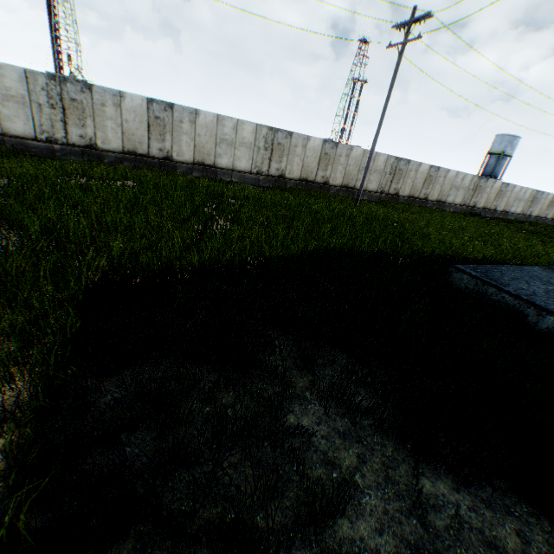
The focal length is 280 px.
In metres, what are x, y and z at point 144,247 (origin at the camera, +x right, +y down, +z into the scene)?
(-2.66, -0.60, 5.54)

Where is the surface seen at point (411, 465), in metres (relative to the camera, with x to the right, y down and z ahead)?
(1.38, 1.93, 2.84)

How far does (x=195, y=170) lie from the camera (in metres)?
16.8

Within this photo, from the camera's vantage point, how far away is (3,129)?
42.3 ft

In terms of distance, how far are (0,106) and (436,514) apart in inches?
780

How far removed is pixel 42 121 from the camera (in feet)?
43.6

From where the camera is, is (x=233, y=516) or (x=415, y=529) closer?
(x=233, y=516)

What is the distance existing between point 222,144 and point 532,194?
1404 inches

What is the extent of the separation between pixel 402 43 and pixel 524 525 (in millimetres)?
18514

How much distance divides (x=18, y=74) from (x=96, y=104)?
116 inches

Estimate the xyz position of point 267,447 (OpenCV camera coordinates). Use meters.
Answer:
(-0.09, 1.68, 2.73)

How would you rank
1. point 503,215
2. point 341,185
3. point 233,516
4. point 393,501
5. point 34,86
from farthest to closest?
1. point 503,215
2. point 341,185
3. point 34,86
4. point 393,501
5. point 233,516

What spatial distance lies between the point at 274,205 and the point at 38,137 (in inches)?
475

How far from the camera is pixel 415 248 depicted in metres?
10.0

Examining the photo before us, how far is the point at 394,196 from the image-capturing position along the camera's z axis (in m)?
23.8

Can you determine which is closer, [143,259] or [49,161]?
[143,259]

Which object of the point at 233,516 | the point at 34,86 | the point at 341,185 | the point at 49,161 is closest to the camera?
the point at 233,516

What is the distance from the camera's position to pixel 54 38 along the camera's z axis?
5888cm

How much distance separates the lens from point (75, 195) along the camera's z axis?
315 inches

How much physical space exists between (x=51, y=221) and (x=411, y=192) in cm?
2566

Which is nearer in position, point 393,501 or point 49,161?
point 393,501

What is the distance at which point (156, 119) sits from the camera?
14961mm

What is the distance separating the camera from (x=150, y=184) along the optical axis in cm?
1123
